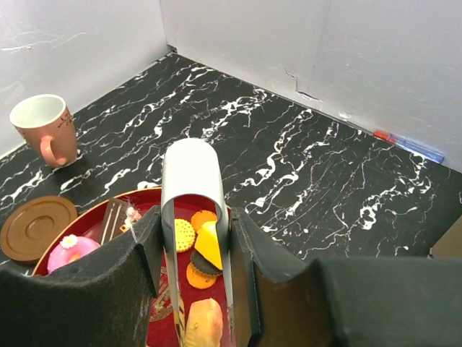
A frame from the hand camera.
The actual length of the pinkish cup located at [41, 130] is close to 11.8 cm.
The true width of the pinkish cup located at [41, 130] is 7.3 cm.
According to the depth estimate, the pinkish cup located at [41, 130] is 46.1 cm from the camera.
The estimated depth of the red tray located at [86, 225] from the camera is 44.9 cm.
